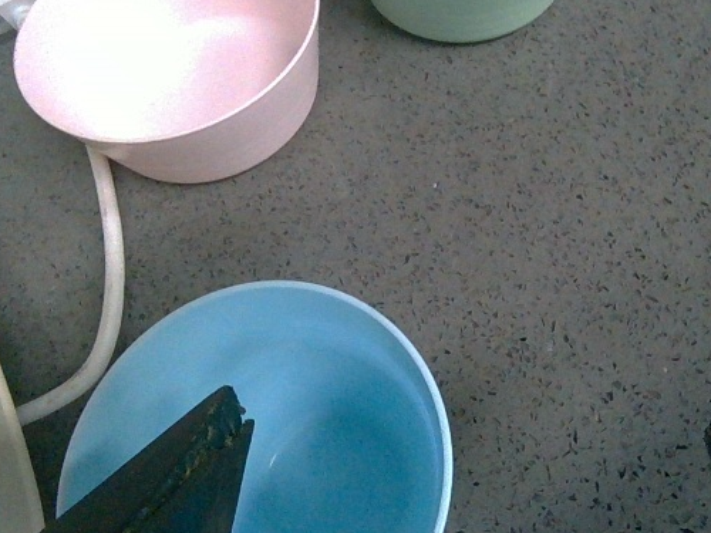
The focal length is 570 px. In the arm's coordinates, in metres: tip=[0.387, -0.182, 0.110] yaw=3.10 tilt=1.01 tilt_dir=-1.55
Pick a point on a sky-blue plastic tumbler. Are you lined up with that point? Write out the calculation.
Sky-blue plastic tumbler: at (333, 482)
Going straight down, the gripper lands at: (463, 476)
Gap right in the image ≈ -0.043 m
Gap up in the image ≈ -0.002 m
Image right, in the arm's axes = (cos(yaw), sin(yaw)) = (cos(3.10), sin(3.10)) = (-0.999, 0.042)
Image up, in the arm's axes = (-sin(yaw), cos(yaw)) = (-0.042, -0.999)
Move = gap right × image right + gap up × image up = -0.043 × (-0.999, 0.042) + (-0.002) × (-0.042, -0.999) = (0.043, 0.000) m
New position = tip + move = (0.387, -0.182) + (0.043, 0.000) = (0.430, -0.182) m
Distance to move = √(0.043² + 0.000²) = 0.043 m
Lined up (within 0.02 m)? 0.043 ≥ 0.02, so no
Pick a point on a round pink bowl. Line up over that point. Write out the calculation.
Round pink bowl: at (177, 46)
Going straight down, the gripper lands at: (463, 476)
Gap right in the image ≈ -0.132 m
Gap up in the image ≈ 0.192 m
Image right, in the arm's axes = (cos(yaw), sin(yaw)) = (cos(3.10), sin(3.10)) = (-0.999, 0.042)
Image up, in the arm's axes = (-sin(yaw), cos(yaw)) = (-0.042, -0.999)
Move = gap right × image right + gap up × image up = -0.132 × (-0.999, 0.042) + 0.192 × (-0.042, -0.999) = (0.124, -0.197) m
New position = tip + move = (0.387, -0.182) + (0.124, -0.197) = (0.511, -0.379) m
Distance to move = √(0.124² + (-0.197)²) = 0.233 m
Lined up before moving (within 0.02 m)? 0.233 ≥ 0.02, so no
